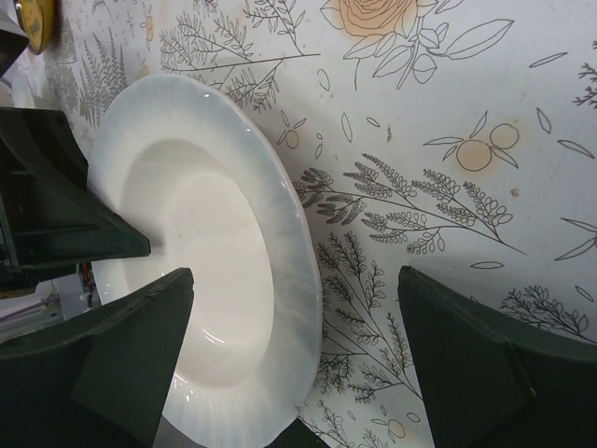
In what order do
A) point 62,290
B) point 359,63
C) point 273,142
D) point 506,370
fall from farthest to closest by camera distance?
point 62,290
point 273,142
point 359,63
point 506,370

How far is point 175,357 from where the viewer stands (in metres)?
0.128

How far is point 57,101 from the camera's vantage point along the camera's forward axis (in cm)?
48.3

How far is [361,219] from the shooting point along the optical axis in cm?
16.3

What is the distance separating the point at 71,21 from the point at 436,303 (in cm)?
46.2

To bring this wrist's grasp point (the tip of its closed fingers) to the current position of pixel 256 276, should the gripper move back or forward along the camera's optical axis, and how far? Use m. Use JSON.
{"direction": "forward", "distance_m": 0.057}

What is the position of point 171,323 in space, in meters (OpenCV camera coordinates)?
(-0.043, 0.032, 0.123)

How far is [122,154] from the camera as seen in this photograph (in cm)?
22.7

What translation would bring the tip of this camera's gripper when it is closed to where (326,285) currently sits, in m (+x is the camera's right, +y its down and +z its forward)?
(0.015, 0.010, 0.038)

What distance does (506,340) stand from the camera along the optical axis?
76 mm

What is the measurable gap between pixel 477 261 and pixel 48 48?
22.32 inches

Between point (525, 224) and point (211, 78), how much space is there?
188 millimetres

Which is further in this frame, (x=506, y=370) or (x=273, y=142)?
(x=273, y=142)

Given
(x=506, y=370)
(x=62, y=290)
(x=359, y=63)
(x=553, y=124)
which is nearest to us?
(x=506, y=370)

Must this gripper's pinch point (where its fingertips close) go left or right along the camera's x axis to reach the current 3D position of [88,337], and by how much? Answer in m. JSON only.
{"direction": "left", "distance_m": 0.044}

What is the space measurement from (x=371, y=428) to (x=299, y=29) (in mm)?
196

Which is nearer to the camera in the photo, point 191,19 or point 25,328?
point 191,19

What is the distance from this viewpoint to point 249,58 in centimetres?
19.5

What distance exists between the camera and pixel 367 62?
14.6 centimetres

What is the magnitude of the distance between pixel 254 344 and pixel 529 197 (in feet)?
0.522

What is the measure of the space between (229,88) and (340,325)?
0.147 metres

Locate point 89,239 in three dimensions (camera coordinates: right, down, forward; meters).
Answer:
(-0.141, 0.008, 0.245)

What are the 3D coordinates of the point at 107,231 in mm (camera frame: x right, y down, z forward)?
(-128, 2, 244)

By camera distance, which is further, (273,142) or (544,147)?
(273,142)

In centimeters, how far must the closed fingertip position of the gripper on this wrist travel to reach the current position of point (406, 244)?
4.7

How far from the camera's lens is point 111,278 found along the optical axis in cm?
27.5

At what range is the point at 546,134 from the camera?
4.26 inches
